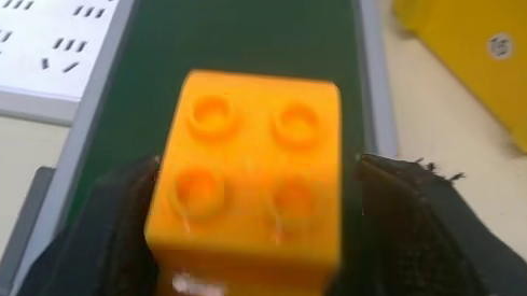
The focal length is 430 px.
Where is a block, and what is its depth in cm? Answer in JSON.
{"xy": [244, 209], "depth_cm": 7.8}
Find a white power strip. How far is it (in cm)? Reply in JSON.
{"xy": [14, 51], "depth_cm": 22.2}
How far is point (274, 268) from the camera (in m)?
0.078
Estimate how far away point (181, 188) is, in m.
0.081
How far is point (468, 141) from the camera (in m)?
0.203
